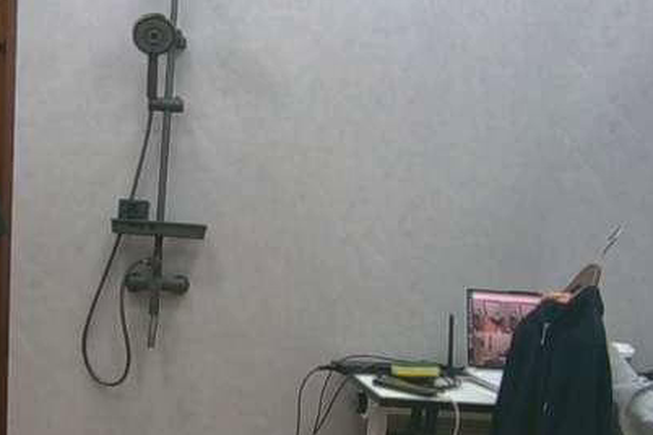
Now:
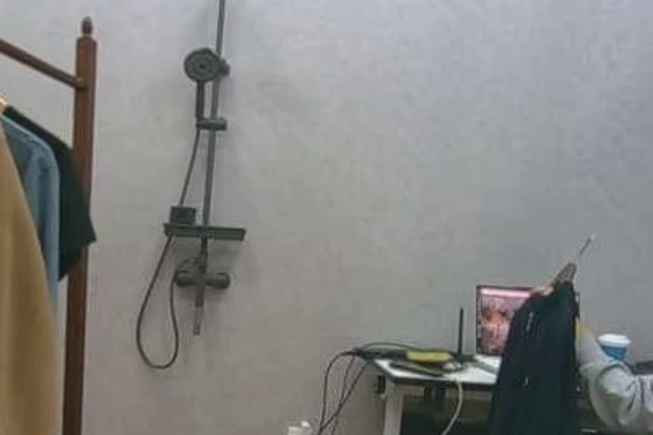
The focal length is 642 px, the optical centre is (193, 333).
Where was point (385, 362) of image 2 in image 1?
[367, 378]
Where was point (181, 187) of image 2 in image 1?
[131, 177]
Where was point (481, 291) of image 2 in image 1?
[472, 295]
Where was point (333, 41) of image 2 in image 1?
[304, 12]
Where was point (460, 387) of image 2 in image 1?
[456, 408]
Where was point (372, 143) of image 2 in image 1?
[348, 129]
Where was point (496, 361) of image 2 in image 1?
[494, 376]
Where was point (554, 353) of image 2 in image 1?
[585, 374]
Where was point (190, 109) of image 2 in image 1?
[141, 88]
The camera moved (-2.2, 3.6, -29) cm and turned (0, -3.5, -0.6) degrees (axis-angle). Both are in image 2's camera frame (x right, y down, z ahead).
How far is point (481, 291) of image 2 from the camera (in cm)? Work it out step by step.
In image 1: (472, 295)
Lens distortion: small
With the camera's turn undone = (472, 295) rotated by (0, 3.5, 0.6) degrees = (520, 297)
Shift in x = 520 - 481 = 39 px
Pixels from centre = 520 - 193 = 327 px
Depth = (focal length · move right - pixels from centre · move ahead) / shift = (642 · (-2.2) - 327 · (-29)) / 39 = (-1412.4 - (-9483)) / 39 = 8070.6 / 39 = 206.9 cm
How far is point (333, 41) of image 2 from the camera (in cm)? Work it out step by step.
In image 1: (304, 12)
Lens distortion: small
With the camera's turn undone = (304, 12) rotated by (0, 3.5, 0.6) degrees = (348, 9)
Shift in y = 9 - 41 = -32 px
Pixels from centre = 9 - 333 = -324 px
Depth = (focal length · move down - pixels from centre · move ahead) / shift = (642 · 3.6 - (-324) · (-29)) / (-32) = (2311.2 - 9396) / (-32) = -7084.8 / (-32) = 221.4 cm
